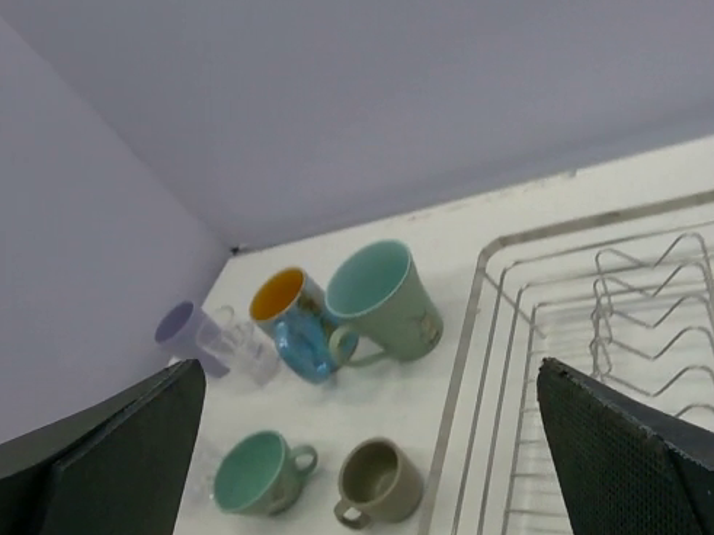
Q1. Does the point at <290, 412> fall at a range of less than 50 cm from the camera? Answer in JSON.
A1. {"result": false}

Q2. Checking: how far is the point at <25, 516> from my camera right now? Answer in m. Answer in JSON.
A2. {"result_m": 0.074}

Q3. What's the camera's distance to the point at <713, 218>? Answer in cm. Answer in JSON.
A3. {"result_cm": 53.7}

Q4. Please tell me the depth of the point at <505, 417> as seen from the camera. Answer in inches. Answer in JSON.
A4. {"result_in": 20.5}

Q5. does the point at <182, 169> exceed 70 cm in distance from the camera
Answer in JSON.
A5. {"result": true}

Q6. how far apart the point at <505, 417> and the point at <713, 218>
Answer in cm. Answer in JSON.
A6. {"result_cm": 27.6}

